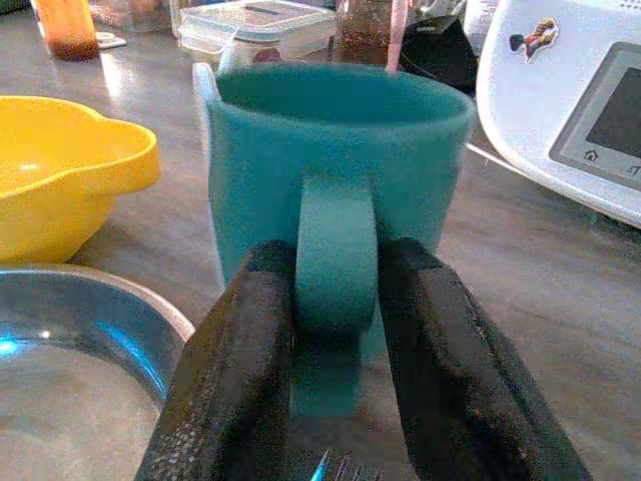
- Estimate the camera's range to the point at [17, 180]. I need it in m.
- The camera is 0.214 m from the point at [17, 180].
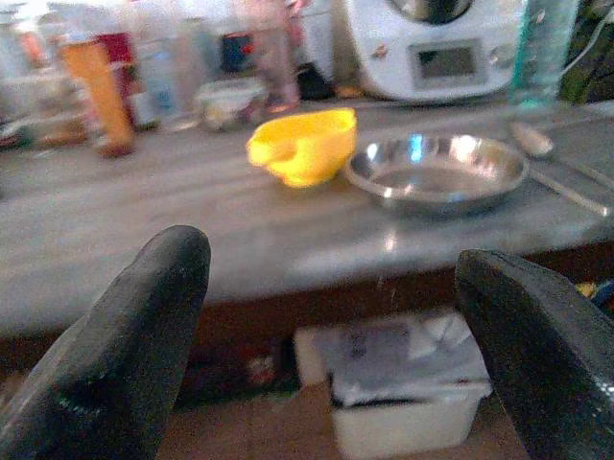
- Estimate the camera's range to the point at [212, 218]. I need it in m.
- The camera is 0.378 m from the point at [212, 218].
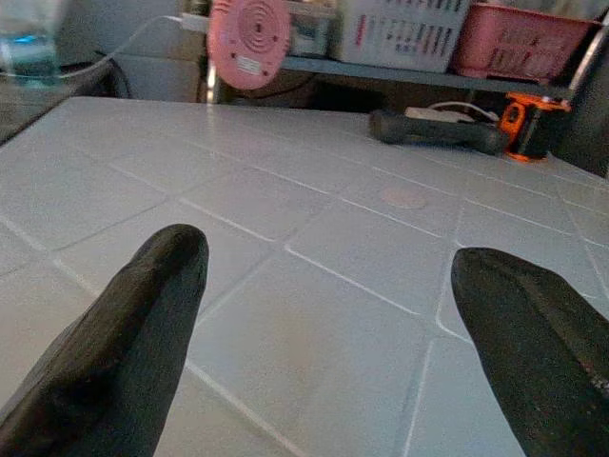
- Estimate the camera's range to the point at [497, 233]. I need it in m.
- The camera is 0.347 m from the point at [497, 233].
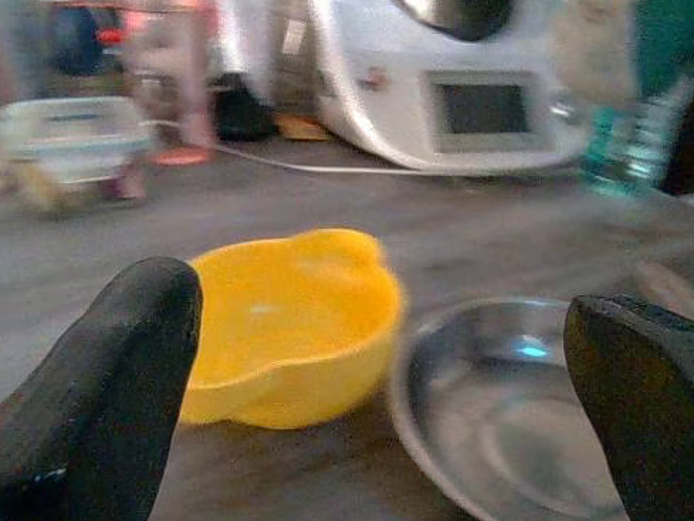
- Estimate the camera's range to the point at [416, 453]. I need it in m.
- The camera is 0.210 m from the point at [416, 453].
